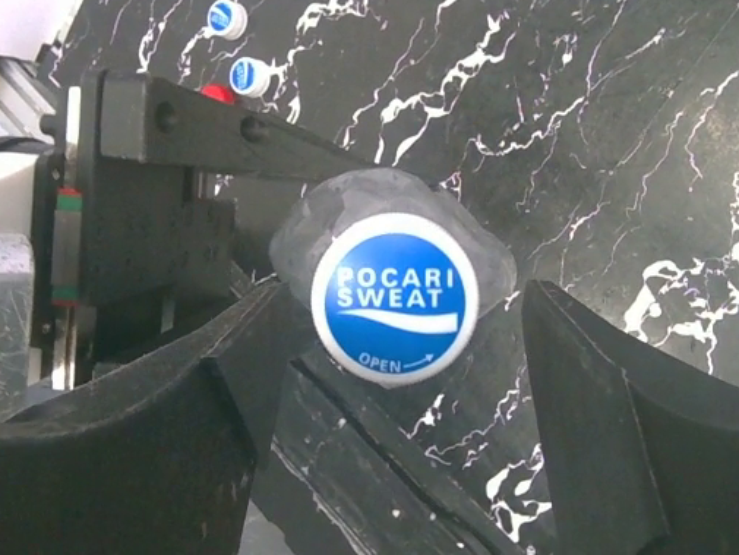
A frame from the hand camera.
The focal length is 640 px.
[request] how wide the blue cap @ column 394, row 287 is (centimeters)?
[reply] roughly 2.9 centimeters
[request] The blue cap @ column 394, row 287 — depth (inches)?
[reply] roughly 4.4 inches
